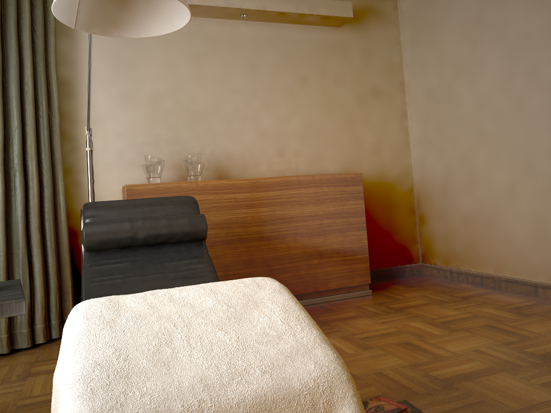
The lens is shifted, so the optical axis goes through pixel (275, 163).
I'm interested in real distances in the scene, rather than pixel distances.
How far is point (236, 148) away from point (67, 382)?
2717 mm

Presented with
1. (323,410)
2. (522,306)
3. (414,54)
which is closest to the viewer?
(323,410)

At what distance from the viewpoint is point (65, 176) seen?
320cm

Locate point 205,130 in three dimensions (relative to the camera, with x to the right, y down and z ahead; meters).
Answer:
(-0.53, -0.25, 3.57)

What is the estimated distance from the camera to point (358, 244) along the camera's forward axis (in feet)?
11.3

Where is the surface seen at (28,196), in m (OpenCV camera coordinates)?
(-1.45, 0.19, 2.78)

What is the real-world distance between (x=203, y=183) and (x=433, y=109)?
205 cm

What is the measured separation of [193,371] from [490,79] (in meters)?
3.07

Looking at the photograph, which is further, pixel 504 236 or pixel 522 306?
pixel 504 236

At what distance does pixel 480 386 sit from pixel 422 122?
2.62 meters

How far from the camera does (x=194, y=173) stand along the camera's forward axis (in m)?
3.18

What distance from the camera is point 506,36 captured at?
3224mm

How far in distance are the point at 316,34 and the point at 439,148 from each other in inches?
54.7

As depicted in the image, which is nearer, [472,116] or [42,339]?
[42,339]

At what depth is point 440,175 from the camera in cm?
388

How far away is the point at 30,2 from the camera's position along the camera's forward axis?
2.96m

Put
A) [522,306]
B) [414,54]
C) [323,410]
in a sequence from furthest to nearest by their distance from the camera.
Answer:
[414,54], [522,306], [323,410]

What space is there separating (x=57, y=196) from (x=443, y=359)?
2354 mm

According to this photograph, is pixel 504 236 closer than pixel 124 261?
No

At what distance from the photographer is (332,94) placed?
399 centimetres

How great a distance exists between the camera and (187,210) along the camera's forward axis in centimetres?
244

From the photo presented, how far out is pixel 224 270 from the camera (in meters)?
3.08

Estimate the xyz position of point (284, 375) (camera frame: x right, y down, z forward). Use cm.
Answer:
(2, 46, 104)
